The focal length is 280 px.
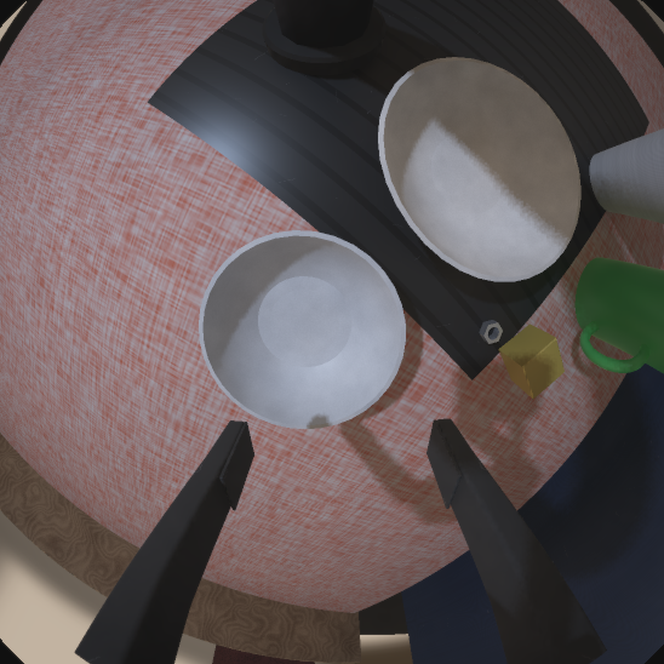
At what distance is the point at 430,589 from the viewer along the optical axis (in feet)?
1.486

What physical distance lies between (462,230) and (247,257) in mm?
142

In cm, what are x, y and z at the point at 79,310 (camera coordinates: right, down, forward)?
(-24.7, -2.1, 19.7)

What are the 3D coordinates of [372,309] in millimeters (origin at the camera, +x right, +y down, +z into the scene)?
(26, -15, 181)

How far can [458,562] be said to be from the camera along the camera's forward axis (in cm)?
44.9

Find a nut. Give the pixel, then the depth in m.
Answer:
[493, 335], 0.201 m

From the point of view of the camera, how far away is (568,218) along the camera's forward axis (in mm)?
134

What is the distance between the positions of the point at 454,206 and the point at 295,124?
0.125 meters

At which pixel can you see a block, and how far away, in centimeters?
[532, 360], 17.0 centimeters

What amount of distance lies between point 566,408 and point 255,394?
32.5cm

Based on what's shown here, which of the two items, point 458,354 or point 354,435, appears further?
point 354,435

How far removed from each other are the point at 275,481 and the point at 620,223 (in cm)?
45.6

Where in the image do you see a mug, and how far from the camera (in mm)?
[627,314], 132 mm

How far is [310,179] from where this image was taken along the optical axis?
0.558 feet

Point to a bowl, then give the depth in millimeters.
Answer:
(302,330), 198 millimeters

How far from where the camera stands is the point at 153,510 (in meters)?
0.285

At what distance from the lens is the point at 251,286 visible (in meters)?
0.179

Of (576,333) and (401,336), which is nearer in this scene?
(401,336)

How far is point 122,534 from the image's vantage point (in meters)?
0.326

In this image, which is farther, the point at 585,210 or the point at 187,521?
the point at 585,210

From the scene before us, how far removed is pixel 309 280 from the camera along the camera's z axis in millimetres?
187
